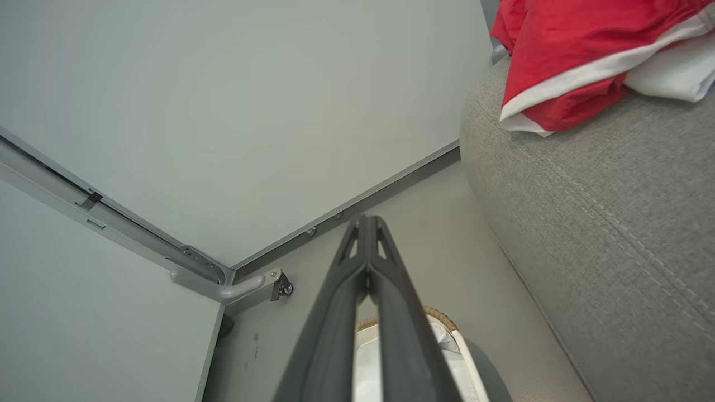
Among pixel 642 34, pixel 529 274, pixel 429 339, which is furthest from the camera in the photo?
pixel 529 274

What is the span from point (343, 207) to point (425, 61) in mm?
428

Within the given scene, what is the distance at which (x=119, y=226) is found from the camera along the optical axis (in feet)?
2.241

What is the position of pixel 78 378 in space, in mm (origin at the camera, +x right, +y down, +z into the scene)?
(-498, 320, 455)

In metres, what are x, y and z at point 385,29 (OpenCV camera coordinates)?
(0.056, -0.334, 0.527)

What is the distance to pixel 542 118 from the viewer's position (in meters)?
0.216

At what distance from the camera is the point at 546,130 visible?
221 mm

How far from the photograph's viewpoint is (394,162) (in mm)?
718

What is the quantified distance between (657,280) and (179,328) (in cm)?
83.2

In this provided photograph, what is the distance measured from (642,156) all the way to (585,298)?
4.16 inches

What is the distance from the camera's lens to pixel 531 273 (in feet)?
0.927

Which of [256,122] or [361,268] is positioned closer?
[361,268]

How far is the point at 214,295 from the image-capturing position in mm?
763

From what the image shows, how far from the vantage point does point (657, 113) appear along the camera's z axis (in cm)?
17.0

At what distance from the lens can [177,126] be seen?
1.957ft

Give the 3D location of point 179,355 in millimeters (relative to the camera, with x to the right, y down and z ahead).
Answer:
(-414, 363, 623)

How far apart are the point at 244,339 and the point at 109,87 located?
0.696 metres

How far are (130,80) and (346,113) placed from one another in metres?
0.439

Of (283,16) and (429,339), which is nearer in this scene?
(429,339)

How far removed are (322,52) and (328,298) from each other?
57.5 cm

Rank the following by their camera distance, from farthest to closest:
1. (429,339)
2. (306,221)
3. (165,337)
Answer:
(306,221) → (165,337) → (429,339)

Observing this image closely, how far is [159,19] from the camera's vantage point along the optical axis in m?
0.474

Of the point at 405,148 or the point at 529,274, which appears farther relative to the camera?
the point at 405,148
